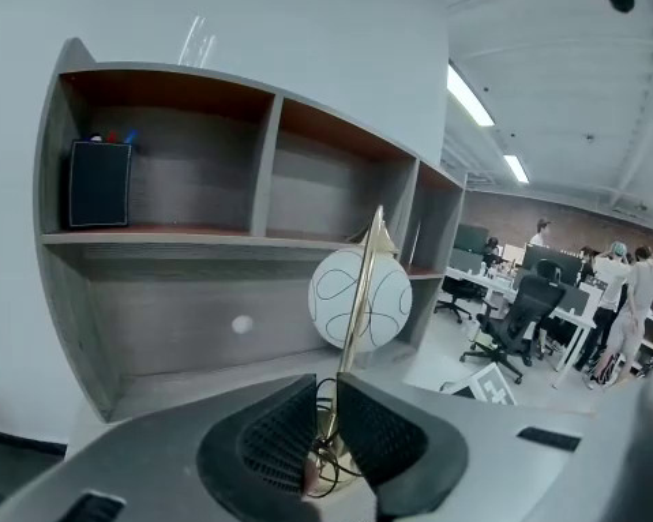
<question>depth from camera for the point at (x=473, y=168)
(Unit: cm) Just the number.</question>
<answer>300.2</answer>
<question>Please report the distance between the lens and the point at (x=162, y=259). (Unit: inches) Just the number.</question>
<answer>11.6</answer>
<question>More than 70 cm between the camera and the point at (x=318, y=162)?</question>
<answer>No</answer>
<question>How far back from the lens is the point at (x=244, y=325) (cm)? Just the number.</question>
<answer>40.7</answer>
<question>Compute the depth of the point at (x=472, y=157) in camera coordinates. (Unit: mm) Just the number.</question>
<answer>2742</answer>
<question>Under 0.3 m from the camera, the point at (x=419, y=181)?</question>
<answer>No</answer>
